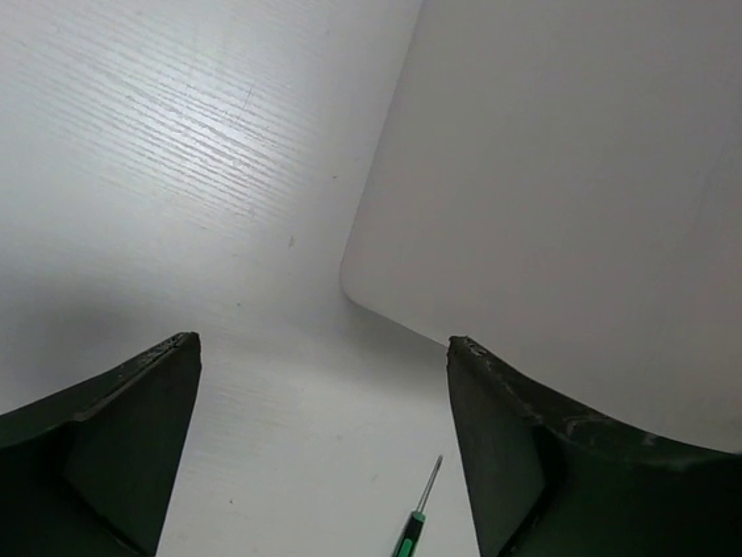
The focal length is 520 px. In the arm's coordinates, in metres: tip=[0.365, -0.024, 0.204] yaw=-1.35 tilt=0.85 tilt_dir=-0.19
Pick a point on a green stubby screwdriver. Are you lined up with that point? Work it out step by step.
Green stubby screwdriver: pixel (409, 539)
Going straight down, the gripper lands at: (208, 279)
Error right in the image ≈ 0.148 m
Error up in the image ≈ -0.212 m
Image right, in the arm's axes = (cos(yaw), sin(yaw)) = (cos(-1.35), sin(-1.35)) = (0.219, -0.976)
Image up, in the arm's axes = (-sin(yaw), cos(yaw)) = (0.976, 0.219)
Move = error right × image right + error up × image up = 0.148 × (0.219, -0.976) + (-0.212) × (0.976, 0.219) = (-0.174, -0.191) m
Goal = tip + move = (0.365, -0.024) + (-0.174, -0.191) = (0.191, -0.215) m
Length of the move = √((-0.174)² + (-0.191)²) = 0.258 m
Lined up (within 0.02 m)? 0.258 ≥ 0.02, so no
